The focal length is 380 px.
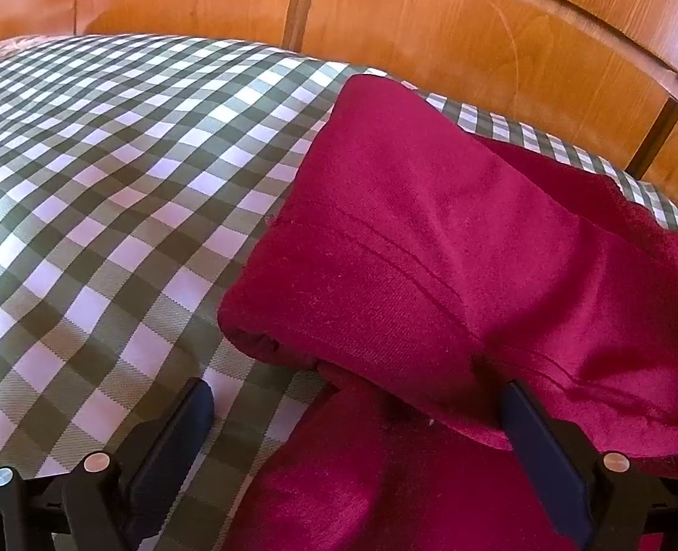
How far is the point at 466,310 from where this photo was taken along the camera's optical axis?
118 mm

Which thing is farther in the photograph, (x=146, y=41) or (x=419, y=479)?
(x=146, y=41)

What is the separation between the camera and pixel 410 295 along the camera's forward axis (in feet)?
0.356

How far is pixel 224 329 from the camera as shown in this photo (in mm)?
104

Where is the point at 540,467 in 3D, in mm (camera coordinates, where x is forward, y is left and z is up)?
(76, -49, -47)

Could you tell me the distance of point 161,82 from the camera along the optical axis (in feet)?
0.758

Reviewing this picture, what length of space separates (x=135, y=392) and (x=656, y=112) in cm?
44.1

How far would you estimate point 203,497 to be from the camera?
0.283ft

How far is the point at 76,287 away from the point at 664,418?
0.229 metres

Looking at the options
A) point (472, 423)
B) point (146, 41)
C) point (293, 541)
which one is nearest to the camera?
point (293, 541)

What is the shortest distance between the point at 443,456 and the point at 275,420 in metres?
0.050

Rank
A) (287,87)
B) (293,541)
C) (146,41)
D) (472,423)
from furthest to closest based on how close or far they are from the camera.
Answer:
(146,41) → (287,87) → (472,423) → (293,541)

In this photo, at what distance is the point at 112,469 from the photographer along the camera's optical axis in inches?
2.47

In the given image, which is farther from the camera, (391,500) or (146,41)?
(146,41)

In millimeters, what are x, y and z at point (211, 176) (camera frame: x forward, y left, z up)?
(174, 62, 47)

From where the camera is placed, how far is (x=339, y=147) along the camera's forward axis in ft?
0.438

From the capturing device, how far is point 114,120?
0.192 meters

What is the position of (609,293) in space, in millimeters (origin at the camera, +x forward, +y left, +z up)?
(135, -116, -7)

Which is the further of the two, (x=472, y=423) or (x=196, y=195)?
(x=196, y=195)

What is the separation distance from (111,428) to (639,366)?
187 millimetres

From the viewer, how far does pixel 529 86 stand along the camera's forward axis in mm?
295

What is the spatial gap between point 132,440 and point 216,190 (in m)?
0.122

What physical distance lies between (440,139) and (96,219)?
15.0 centimetres
